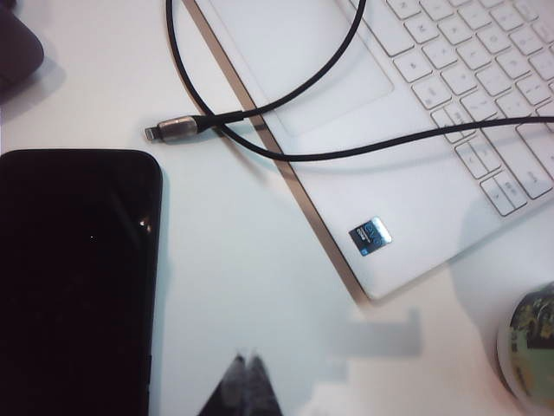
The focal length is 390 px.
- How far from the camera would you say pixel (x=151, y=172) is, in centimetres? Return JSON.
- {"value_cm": 19.4}
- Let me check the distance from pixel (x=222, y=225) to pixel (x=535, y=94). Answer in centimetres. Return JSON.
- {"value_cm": 19.3}
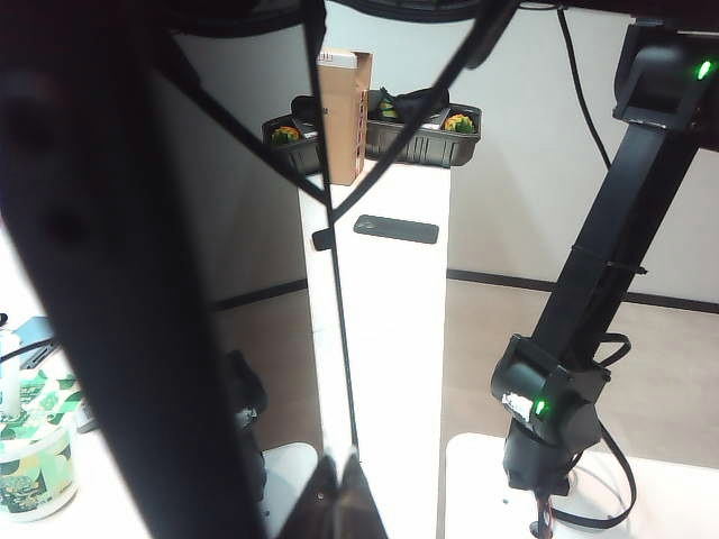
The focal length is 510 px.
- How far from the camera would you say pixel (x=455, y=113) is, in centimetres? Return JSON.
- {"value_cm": 162.7}
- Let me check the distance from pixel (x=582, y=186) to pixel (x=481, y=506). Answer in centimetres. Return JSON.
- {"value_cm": 188.1}
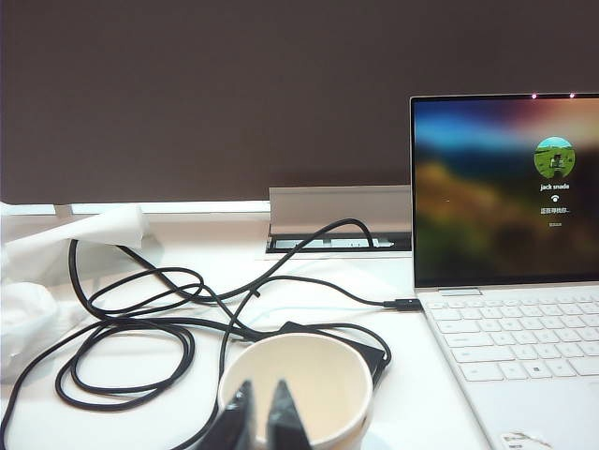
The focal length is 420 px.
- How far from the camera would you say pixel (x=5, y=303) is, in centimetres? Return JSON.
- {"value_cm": 41.4}
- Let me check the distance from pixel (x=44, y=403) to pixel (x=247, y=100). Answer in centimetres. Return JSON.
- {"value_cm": 41.0}
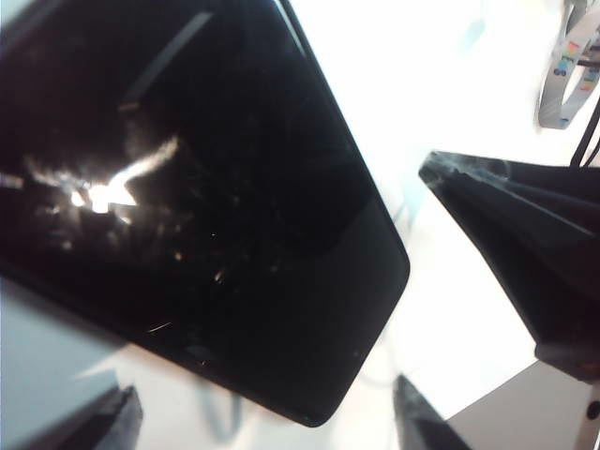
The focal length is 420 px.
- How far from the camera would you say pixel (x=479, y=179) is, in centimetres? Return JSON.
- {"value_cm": 14.4}
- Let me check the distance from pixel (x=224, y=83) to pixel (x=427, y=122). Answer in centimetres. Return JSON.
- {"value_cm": 12.3}
